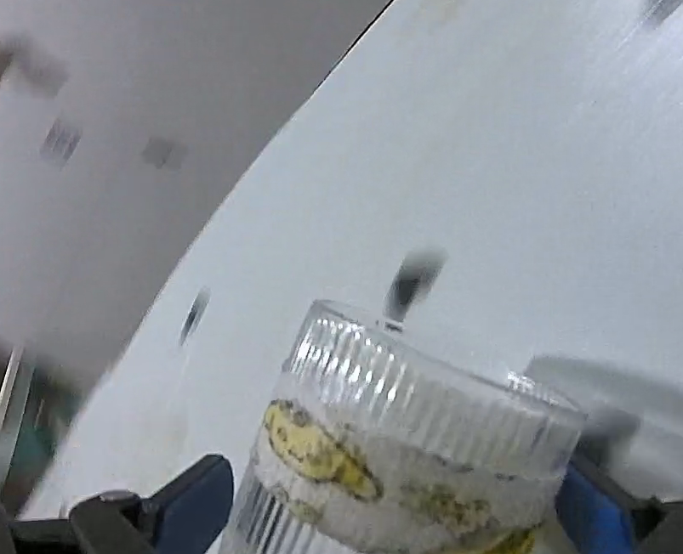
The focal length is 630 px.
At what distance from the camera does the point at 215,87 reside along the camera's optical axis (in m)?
1.042

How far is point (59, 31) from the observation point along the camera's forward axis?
924 millimetres

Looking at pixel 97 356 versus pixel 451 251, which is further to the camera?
pixel 97 356

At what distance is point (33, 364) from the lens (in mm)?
1257

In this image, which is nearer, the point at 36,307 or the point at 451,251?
the point at 451,251

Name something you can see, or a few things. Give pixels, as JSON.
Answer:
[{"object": "ribbed clear glass cup", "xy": [399, 485]}]

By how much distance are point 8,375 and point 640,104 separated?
1.297 metres

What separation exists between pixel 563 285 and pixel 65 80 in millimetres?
1013

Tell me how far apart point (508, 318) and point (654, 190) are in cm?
6.4

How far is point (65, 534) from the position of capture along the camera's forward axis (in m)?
0.086

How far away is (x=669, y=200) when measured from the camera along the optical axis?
0.170 metres

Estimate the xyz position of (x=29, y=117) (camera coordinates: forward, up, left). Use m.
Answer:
(0.994, 0.282, 0.551)

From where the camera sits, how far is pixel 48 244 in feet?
3.724

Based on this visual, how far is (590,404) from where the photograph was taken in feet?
0.532

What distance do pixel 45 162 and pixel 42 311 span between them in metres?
0.329

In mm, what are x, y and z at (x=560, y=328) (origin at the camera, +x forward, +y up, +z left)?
(184, -15, -66)

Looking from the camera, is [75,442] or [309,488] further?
[75,442]

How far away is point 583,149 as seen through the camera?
0.687 ft
